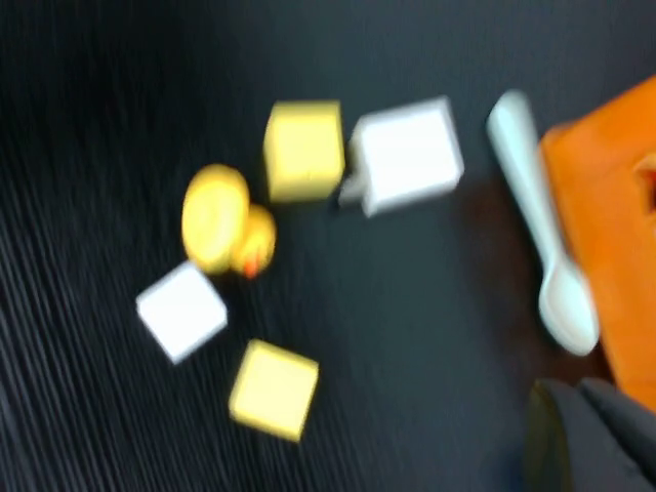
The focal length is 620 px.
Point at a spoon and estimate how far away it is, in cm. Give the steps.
Pixel: (541, 247)
Edge pixels: (505, 93), (579, 354)
Span in the image = √((579 − 505)² + (354 − 93)²) = 271 px
True span ≈ 18.0 cm
Distance = focal length × true span / span in the image = 620 × 18.0 / 271 = 41.2 cm
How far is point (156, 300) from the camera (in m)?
0.35
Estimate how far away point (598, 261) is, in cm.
39.7
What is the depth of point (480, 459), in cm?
38.8
